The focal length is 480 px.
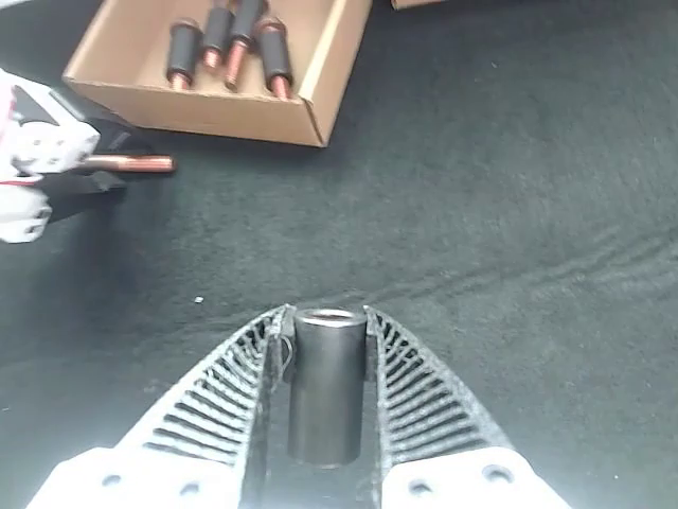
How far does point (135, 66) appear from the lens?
0.320 m

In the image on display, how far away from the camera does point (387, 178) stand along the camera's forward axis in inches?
10.62

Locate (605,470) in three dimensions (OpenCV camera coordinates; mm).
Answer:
(107, 88, 192)

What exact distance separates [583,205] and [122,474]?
23.2 cm

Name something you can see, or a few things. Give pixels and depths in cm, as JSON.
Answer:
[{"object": "sleeve", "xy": [325, 402], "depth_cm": 12.2}]

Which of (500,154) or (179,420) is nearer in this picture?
(179,420)

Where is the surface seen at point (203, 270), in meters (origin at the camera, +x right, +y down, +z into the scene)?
(-0.075, 0.013, 0.273)

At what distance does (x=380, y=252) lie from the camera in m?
0.253

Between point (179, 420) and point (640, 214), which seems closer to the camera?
point (179, 420)

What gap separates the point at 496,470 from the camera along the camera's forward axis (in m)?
0.079

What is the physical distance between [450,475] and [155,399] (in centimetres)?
21.0

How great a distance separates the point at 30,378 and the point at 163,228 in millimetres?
111

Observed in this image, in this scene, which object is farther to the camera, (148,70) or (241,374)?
(148,70)

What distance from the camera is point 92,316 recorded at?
11.00 inches

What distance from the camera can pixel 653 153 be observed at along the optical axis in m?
0.241

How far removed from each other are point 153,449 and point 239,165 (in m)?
0.230

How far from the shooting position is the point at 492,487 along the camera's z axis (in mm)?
76

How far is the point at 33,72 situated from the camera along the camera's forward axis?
0.362 m
